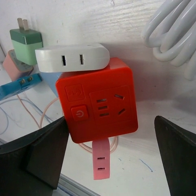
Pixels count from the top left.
Prompt: What's the distance from my viewpoint to the white plug at <72, 57>? Measure in cm.
Response: Close to 11 cm.

Prompt: How much farther off is the point at <21, 81> than the pink plug at <101, 161>? Measure in cm.
Response: The point at <21, 81> is 10 cm farther back.

Prompt: Distance of the point at <187, 106> from the lens? Measure in cm.
Response: Approximately 14 cm.

Prompt: How far into the scene is the red cube socket at <98, 102>, counting from the camera? Measure in cm.
Response: Roughly 12 cm from the viewpoint.

Prompt: how much behind the point at <166, 158> is the point at <14, 89>
Measure in cm.
Response: Estimated 14 cm.

Prompt: In this picture, how far from the camera is the point at <73, 132>? Measure in cm.
Response: 13 cm.

